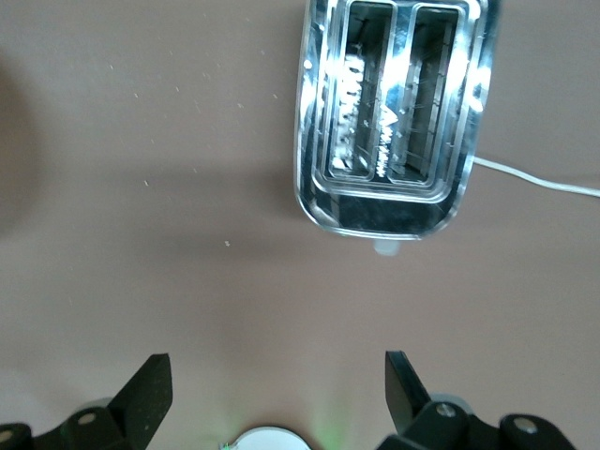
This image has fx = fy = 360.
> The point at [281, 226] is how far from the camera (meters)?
Roughly 0.520m from the viewpoint.
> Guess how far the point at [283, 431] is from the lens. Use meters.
I'd estimate 0.621m.
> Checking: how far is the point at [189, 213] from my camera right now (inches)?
About 20.6in from the camera.
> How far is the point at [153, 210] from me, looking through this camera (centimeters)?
52.5cm or so.
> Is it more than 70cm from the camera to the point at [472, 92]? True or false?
False.
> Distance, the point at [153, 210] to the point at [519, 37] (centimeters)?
Looks like 53.1cm.
